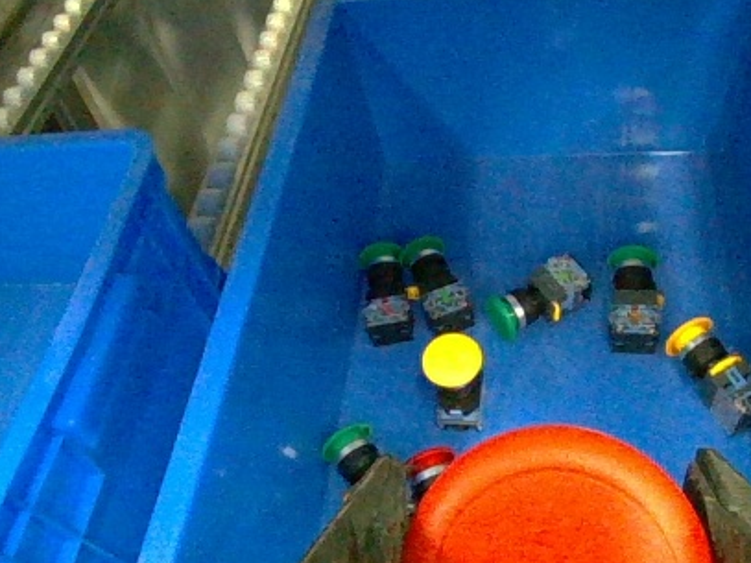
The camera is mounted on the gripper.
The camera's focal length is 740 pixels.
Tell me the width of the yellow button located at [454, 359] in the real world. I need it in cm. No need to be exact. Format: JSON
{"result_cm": 4}
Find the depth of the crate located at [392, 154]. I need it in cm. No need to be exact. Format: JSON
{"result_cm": 68}
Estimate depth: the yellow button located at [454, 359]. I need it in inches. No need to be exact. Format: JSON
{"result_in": 19}
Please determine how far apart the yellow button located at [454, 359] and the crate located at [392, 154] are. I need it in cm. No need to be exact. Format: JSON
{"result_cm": 27}
